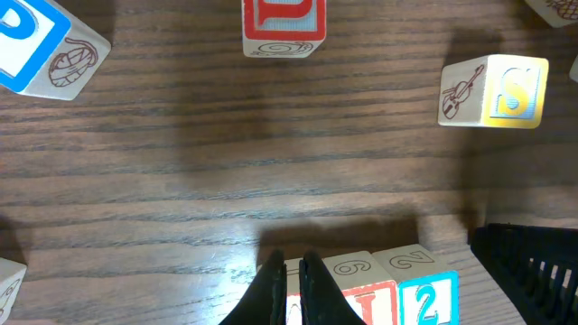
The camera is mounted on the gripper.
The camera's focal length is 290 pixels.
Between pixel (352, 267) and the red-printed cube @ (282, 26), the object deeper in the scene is pixel (352, 267).
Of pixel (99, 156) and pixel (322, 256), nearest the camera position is pixel (99, 156).
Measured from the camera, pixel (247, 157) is 14 centimeters away.
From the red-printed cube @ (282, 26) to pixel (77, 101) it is 9 centimeters.
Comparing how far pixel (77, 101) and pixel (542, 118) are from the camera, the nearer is pixel (77, 101).
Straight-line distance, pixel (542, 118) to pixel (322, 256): 15 centimeters.
